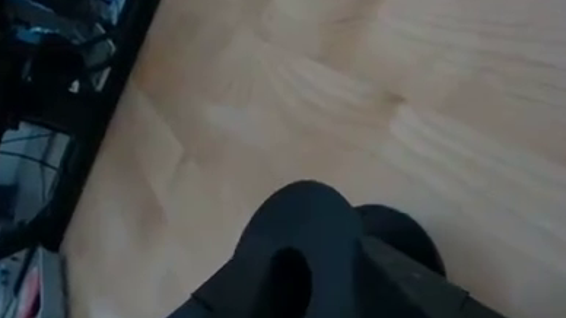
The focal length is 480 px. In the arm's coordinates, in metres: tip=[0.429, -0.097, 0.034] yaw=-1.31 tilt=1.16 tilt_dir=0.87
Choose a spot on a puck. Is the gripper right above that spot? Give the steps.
Puck: at (305, 273)
Spot straight below the gripper: (320, 256)
Gap right in the image ≈ -0.006 m
Gap up in the image ≈ -0.003 m
Image right, in the arm's axes = (cos(yaw), sin(yaw)) = (cos(-1.31), sin(-1.31)) = (0.258, -0.966)
Image up, in the arm's axes = (-sin(yaw), cos(yaw)) = (0.966, 0.258)
Move = gap right · image right + gap up · image up = -0.006 · (0.258, -0.966) + (-0.003) · (0.966, 0.258) = (-0.004, 0.005) m
Goal = tip + move = (0.429, -0.097) + (-0.004, 0.005) = (0.425, -0.092) m
Length of the move = √((-0.004)² + 0.005²) = 0.006 m
Lined up (within 0.02 m)? 0.006 < 0.02, so yes
